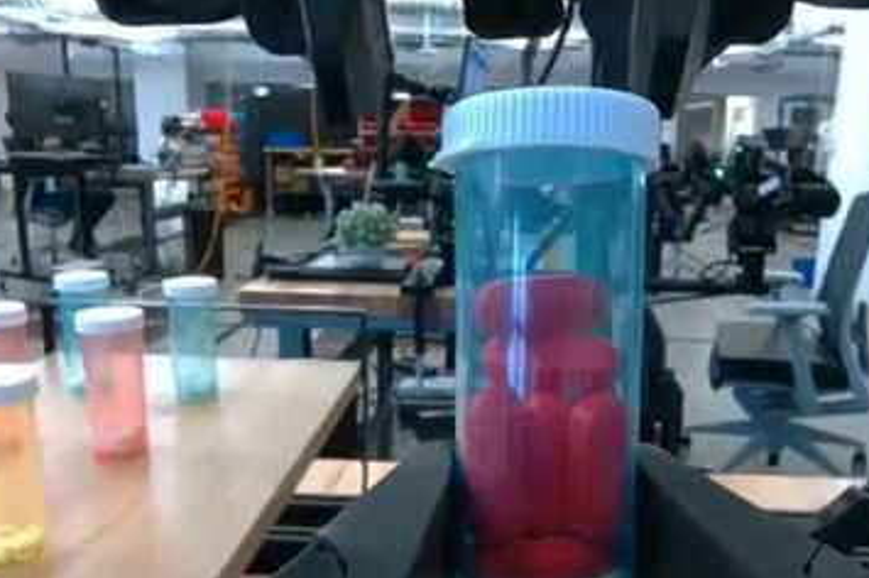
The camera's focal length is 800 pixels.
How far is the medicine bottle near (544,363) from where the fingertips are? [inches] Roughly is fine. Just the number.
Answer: 1
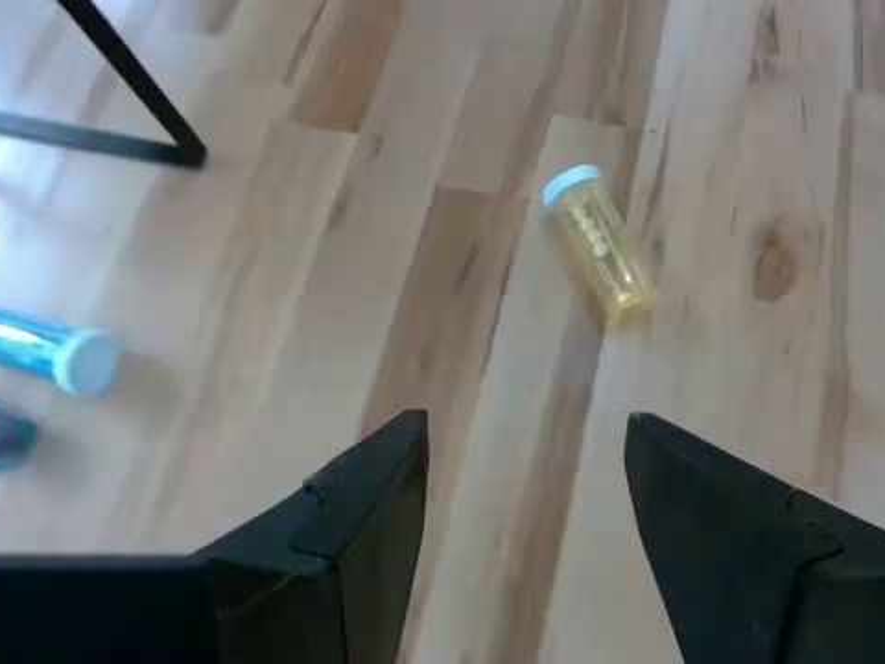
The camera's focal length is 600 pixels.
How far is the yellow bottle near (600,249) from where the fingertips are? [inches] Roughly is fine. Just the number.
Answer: 6
